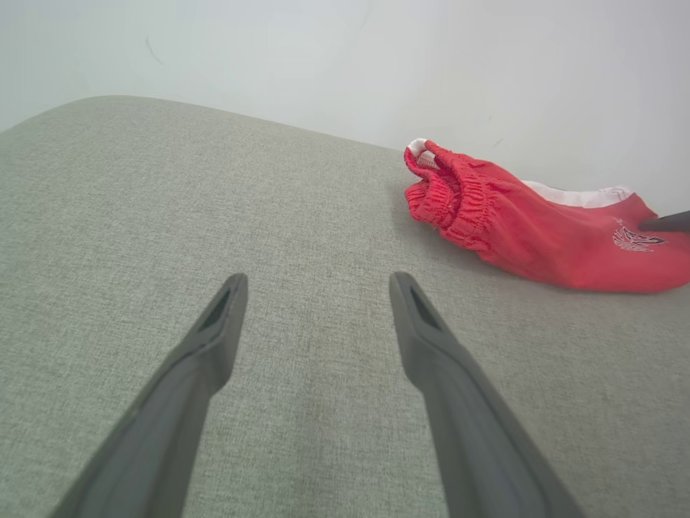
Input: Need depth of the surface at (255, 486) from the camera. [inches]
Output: The surface at (255, 486) sits about 5.5 in away.
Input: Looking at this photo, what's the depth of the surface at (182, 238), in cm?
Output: About 22.2 cm.
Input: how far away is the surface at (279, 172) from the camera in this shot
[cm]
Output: The depth is 31.4 cm.
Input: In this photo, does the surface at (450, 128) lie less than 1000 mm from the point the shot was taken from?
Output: yes
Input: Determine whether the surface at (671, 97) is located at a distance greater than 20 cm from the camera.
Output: yes
